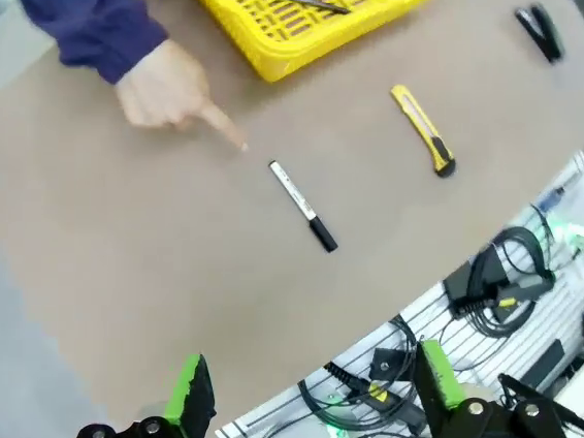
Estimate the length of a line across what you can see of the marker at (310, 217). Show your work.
Actual size ≈ 13.7 cm
Endpoints: (272, 161), (333, 250)
Size in the image = √((333 - 272)² + (250 - 161)²) = 108 px
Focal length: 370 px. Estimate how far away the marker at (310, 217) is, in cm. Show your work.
Distance = focal length × actual size / size in the image = 370 × 13.7 / 108 = 46.9 cm
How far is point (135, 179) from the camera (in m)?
0.445
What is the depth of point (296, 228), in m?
0.477
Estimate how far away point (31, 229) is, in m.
0.429
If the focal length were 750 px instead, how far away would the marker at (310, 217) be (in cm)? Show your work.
Distance = focal length × actual size / size in the image = 750 × 13.7 / 108 = 95.1 cm
